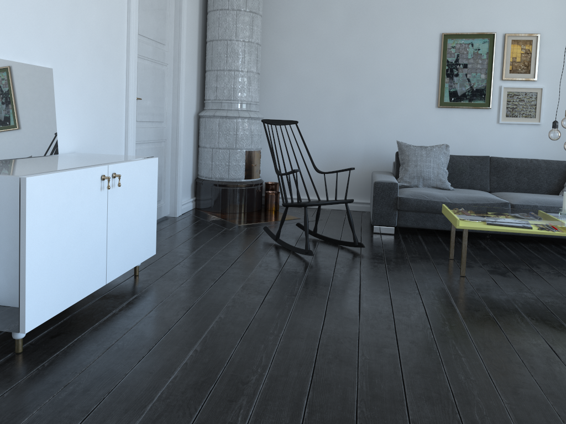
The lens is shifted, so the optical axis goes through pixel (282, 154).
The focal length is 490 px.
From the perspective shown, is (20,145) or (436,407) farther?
(20,145)

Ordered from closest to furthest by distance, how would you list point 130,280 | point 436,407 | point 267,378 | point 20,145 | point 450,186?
point 436,407 → point 267,378 → point 20,145 → point 130,280 → point 450,186

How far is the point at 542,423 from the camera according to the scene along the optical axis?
5.39ft

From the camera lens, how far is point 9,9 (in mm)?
2486

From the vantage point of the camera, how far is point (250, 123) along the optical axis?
5.19m

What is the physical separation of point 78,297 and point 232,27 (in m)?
3.50

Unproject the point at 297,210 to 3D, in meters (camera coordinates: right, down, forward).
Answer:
(0.17, 0.63, 5.51)

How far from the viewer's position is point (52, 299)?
2041mm

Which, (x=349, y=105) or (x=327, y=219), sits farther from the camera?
(x=349, y=105)

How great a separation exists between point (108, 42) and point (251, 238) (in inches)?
74.4

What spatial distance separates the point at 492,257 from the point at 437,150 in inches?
55.8

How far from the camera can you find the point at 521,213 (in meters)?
9.34

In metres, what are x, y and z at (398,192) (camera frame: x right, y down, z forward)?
(1.04, 0.35, 4.39)

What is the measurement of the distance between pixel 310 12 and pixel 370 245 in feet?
9.41

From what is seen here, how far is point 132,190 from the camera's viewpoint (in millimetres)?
2716

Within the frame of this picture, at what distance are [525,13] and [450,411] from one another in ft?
15.4

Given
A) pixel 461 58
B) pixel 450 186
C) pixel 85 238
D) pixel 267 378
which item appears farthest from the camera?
pixel 461 58

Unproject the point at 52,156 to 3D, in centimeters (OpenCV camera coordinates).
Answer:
(-290, 3, 611)

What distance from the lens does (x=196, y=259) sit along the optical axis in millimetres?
3406

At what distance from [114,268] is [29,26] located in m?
1.38

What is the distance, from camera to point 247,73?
519 centimetres

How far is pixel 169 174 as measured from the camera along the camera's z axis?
4.79m

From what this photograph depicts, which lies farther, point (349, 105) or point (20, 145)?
point (349, 105)
